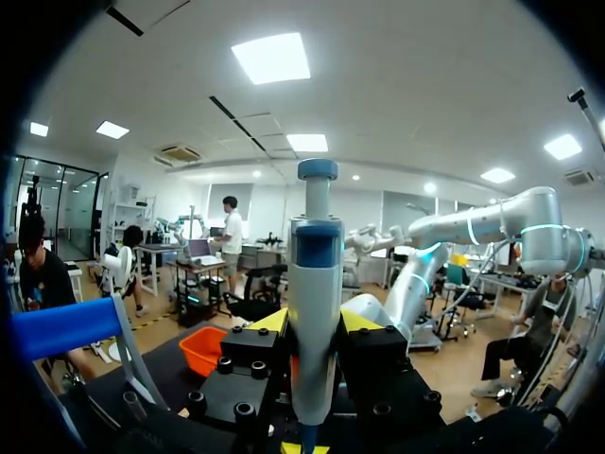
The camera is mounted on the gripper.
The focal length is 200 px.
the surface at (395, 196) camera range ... 501.3 cm.
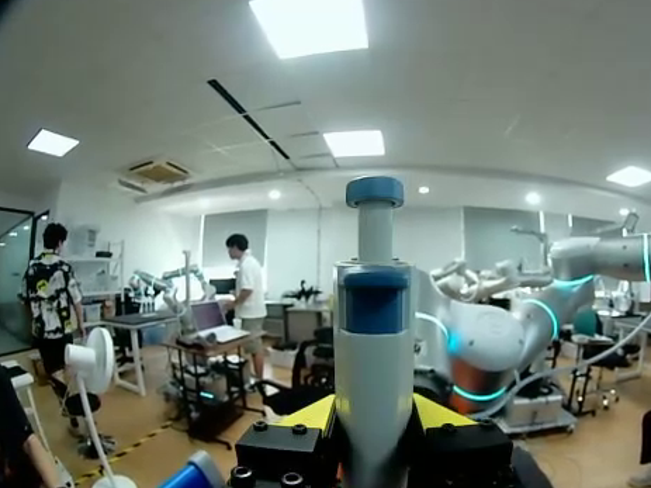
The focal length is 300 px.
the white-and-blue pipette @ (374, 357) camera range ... 8.1 cm.
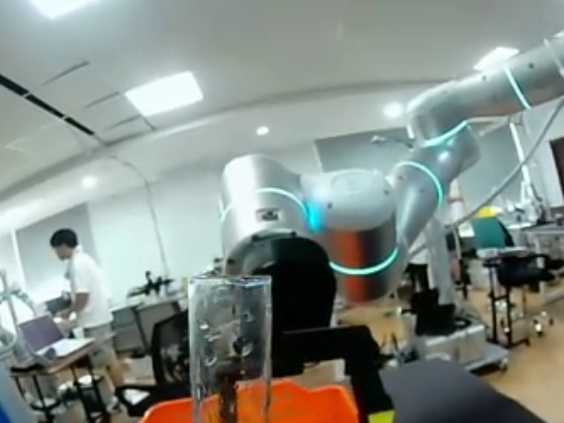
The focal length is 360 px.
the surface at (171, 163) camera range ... 477.8 cm.
